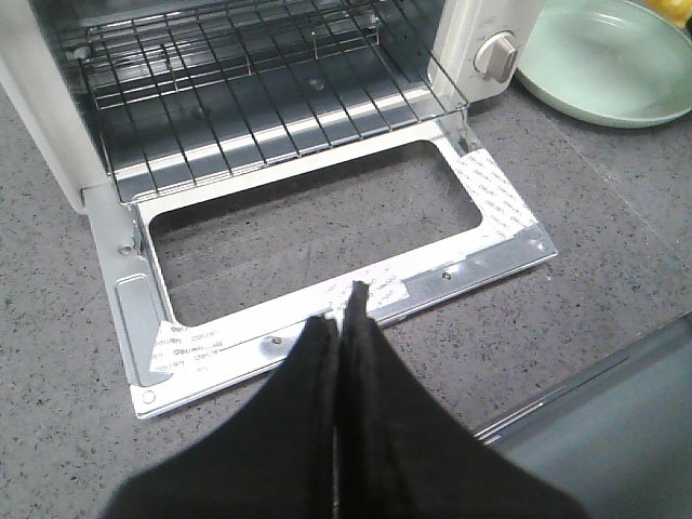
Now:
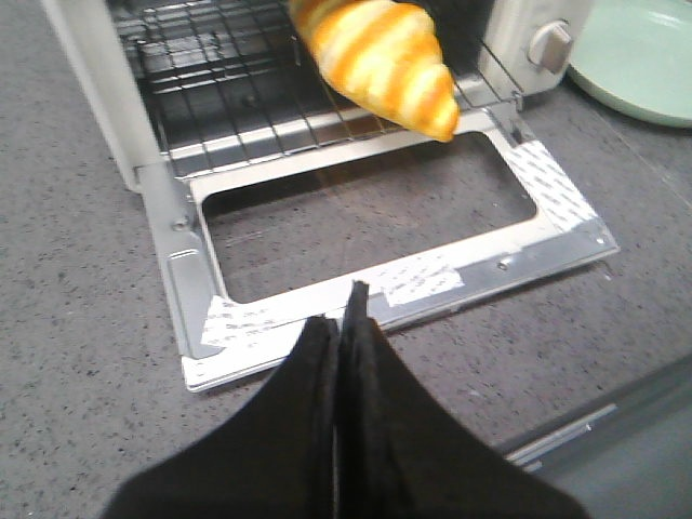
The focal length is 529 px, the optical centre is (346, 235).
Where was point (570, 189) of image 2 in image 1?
[513, 197]
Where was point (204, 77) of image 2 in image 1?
[149, 91]
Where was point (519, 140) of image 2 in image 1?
[466, 148]
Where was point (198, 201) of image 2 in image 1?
[145, 223]
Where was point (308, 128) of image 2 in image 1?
[256, 143]
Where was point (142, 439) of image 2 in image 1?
[94, 466]
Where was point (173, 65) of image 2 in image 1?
[117, 80]
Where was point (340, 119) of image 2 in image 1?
[288, 133]
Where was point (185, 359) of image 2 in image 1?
[133, 387]
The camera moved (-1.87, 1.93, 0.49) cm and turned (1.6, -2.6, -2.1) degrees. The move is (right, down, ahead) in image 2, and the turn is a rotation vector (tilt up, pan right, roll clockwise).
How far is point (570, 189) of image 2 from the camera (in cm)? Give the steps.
In image 1: (513, 197)
Lens distortion: small
With the camera's turn undone = (513, 197) rotated by (-1.6, 2.6, 2.1) degrees = (541, 218)
Disparity in x = 541 - 570 = -29 px
Pixels from centre = 541 - 346 = 195 px
Depth = (focal length × move right - pixels from centre × move ahead) / disparity = (529 × (-1.87) - 195 × 0.49) / (-29) = (-989.23 - 95.55) / (-29) = -1084.78 / (-29) = 37.4 cm
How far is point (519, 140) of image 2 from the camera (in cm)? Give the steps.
In image 1: (466, 148)
Lens distortion: small
With the camera's turn undone = (466, 148) rotated by (-1.6, 2.6, 2.1) degrees = (494, 167)
Disparity in y = 167 - 140 = 27 px
Pixels from centre = 167 - 235 = -68 px
Depth = (focal length × move down - pixels from centre × move ahead) / disparity = (529 × 1.93 - (-68) × 0.49) / 27 = (1020.97 - (-33.32)) / 27 = 1054.29 / 27 = 39.0 cm
